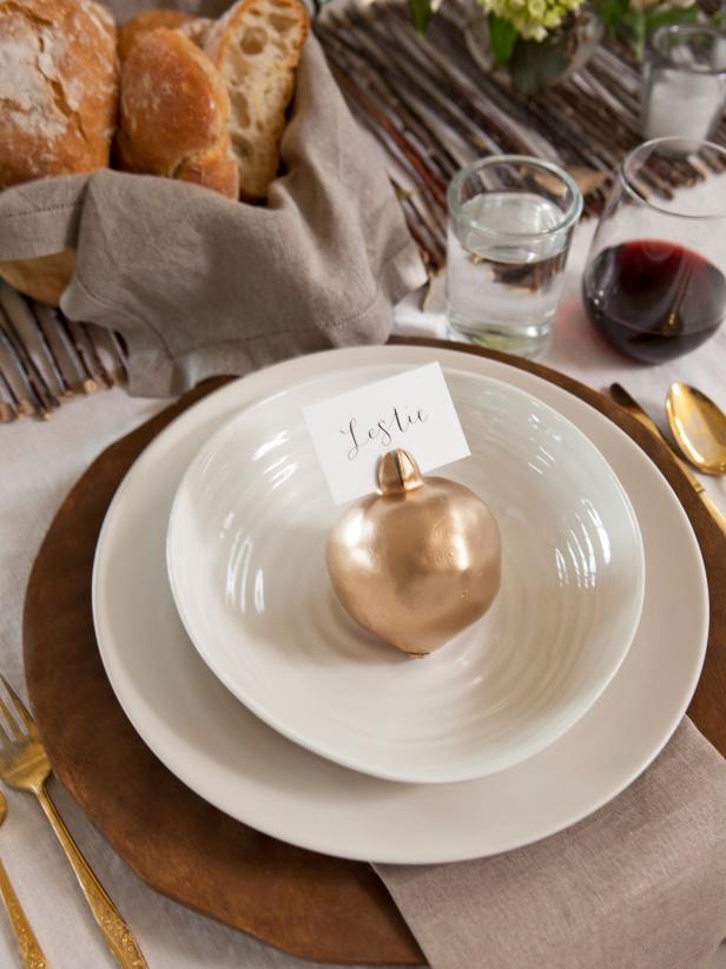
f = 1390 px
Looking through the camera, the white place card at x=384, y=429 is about 62.1cm away.
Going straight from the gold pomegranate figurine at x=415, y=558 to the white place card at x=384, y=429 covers 6.6cm.
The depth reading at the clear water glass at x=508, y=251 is 75.1cm.
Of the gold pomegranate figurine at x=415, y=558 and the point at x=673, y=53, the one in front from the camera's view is the gold pomegranate figurine at x=415, y=558.
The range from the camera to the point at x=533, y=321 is 78.3cm.
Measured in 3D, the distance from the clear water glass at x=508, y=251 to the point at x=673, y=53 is 27.1cm.
